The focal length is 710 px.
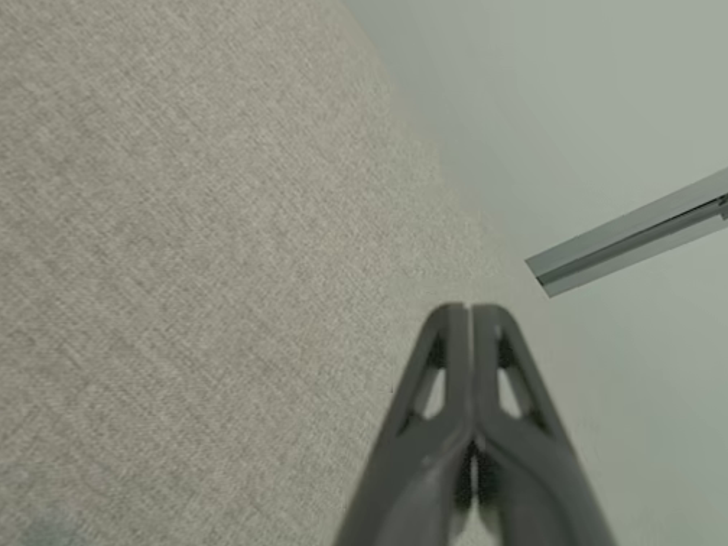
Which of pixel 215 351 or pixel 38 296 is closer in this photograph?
pixel 38 296

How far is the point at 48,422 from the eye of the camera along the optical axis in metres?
0.161

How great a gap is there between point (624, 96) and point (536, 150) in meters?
0.102

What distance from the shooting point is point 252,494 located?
0.193 m

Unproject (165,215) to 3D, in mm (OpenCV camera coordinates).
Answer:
(-54, -16, 210)

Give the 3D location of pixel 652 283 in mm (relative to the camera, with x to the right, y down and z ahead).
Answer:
(327, 13, 770)

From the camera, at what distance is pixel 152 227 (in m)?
0.205

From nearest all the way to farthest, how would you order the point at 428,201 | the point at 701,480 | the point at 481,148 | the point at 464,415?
the point at 464,415 < the point at 428,201 < the point at 481,148 < the point at 701,480

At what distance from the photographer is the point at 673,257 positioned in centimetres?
74.7

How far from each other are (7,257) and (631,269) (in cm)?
70.7

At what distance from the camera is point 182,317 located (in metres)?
0.200

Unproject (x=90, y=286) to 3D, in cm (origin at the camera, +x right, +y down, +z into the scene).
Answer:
(-6.5, 0.3, 18.3)

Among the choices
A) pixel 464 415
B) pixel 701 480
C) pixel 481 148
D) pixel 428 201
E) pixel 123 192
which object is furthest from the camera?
pixel 701 480

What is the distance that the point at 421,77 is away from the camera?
0.692m

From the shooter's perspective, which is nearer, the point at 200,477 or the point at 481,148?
the point at 200,477

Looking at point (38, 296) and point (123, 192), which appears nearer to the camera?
point (38, 296)

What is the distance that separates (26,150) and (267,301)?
0.251 feet

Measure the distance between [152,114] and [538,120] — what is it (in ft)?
1.745

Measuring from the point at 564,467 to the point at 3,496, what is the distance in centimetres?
12.1

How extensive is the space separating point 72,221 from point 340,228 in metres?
0.109

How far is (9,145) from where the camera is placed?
0.182m

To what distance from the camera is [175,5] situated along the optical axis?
0.257 metres

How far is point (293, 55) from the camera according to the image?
0.311m
